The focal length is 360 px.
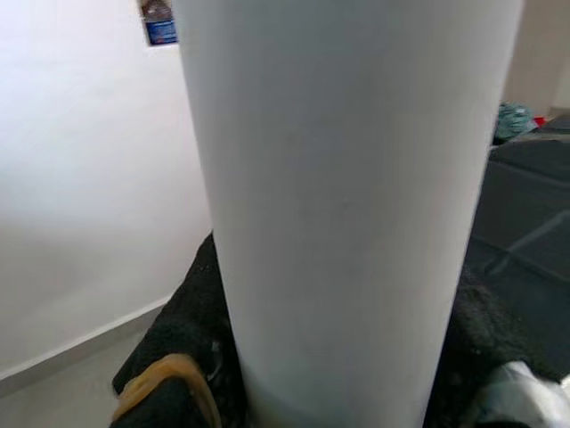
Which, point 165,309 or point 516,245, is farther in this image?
point 516,245

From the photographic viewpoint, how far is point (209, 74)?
1.82 inches

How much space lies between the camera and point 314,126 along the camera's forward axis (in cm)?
4.3

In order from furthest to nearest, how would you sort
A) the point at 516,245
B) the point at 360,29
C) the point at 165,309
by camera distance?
the point at 516,245
the point at 165,309
the point at 360,29

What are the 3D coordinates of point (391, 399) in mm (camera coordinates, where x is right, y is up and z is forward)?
(16, -30, 56)

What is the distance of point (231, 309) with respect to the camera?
2.27 inches

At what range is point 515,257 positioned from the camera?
0.345 metres

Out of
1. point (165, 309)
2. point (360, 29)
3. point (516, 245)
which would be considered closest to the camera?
point (360, 29)

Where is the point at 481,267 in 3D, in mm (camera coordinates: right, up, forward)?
(180, -56, 335)

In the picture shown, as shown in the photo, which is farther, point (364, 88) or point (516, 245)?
point (516, 245)

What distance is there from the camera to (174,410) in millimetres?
53

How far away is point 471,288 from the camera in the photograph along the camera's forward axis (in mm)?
66

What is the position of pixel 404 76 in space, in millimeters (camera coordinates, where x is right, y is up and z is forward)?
(13, 15, 40)

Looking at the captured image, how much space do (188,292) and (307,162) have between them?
3.4cm

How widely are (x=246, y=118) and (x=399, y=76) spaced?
0.061ft

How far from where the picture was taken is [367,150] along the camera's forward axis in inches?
1.71

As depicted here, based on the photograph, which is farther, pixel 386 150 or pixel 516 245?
pixel 516 245

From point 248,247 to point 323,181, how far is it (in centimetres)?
1.6

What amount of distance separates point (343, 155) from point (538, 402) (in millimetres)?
49

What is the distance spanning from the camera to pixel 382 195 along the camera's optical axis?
46 millimetres

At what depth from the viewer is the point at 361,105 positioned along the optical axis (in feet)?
0.136
